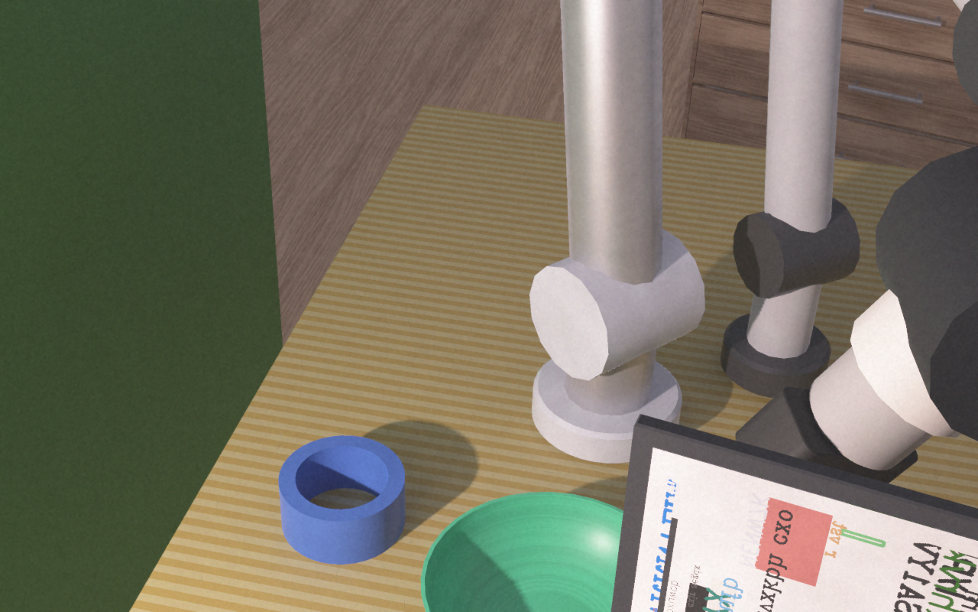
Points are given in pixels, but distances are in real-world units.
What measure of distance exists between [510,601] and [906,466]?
1.290 ft

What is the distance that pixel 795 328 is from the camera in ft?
4.111

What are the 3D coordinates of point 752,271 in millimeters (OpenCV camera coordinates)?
(242, -32, 1233)

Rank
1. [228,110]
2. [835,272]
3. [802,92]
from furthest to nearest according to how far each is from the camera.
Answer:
[228,110]
[835,272]
[802,92]

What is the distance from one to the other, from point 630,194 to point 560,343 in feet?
0.508

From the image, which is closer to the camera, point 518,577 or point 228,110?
point 518,577

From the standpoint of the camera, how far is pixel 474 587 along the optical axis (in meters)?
1.050

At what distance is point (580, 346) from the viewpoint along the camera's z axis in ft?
3.738

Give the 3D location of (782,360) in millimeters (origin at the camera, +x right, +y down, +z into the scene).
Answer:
(277, 52, 1269)

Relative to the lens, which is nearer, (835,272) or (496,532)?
(496,532)

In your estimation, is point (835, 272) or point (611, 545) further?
point (835, 272)

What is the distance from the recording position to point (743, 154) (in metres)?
1.670

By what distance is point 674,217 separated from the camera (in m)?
1.542

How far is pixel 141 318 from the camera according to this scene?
5.006 feet

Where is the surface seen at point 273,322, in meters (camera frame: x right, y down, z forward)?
(-0.320, 0.024, 1.993)

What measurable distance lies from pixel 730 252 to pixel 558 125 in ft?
1.119

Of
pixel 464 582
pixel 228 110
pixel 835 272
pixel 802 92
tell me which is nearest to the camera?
pixel 464 582

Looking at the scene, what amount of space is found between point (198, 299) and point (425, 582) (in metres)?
0.787

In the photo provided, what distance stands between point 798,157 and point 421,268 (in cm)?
44.5

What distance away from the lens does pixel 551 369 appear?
1246 millimetres

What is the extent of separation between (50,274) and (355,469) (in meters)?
0.387

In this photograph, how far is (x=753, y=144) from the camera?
275.1 cm

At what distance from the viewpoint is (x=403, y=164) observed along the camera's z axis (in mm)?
1622
